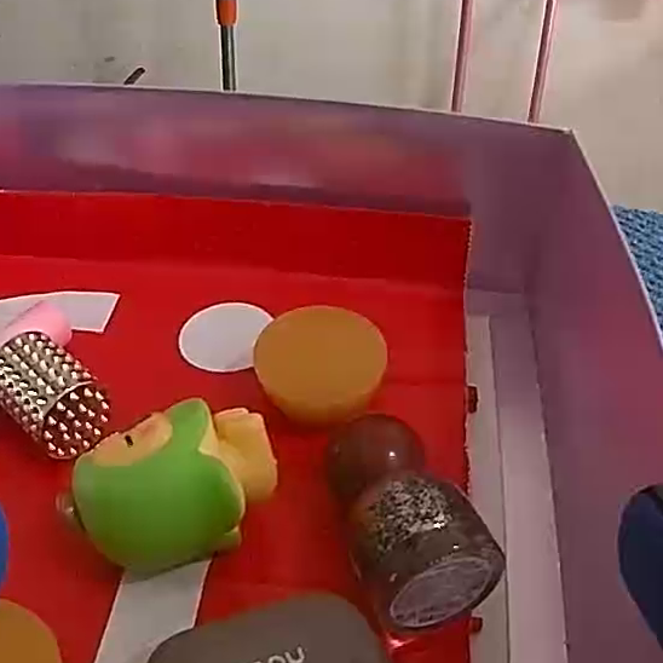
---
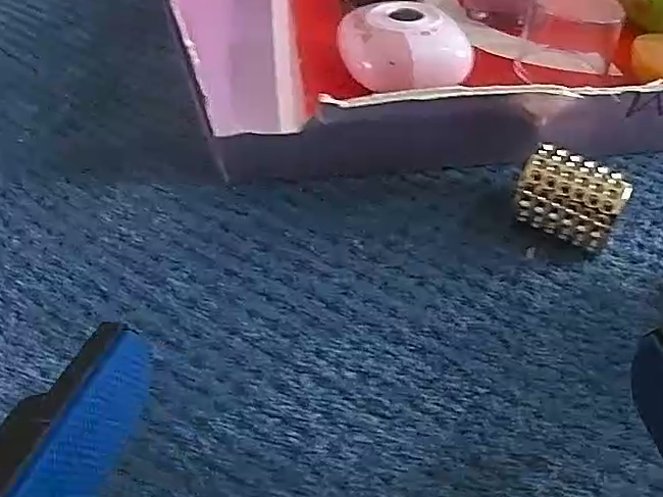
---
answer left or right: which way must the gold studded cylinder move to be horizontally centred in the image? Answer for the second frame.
left
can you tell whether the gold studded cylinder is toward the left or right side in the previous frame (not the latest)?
left
